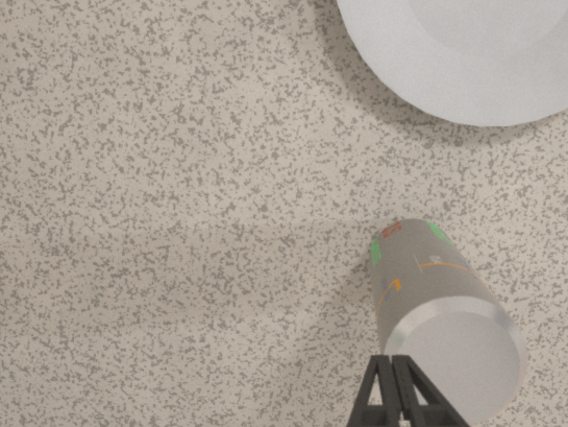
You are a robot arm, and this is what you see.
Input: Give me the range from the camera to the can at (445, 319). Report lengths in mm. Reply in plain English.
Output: About 167 mm.
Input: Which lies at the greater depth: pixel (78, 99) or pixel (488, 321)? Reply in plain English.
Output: Pixel (78, 99) is the farther one.
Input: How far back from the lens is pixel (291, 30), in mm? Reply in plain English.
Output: About 282 mm.
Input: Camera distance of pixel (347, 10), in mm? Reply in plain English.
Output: Roughly 255 mm from the viewpoint.
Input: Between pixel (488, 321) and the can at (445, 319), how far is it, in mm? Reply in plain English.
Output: That's roughly 15 mm.
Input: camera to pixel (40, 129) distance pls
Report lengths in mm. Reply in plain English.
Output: 313 mm from the camera.
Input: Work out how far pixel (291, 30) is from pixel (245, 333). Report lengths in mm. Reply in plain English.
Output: They're about 188 mm apart.
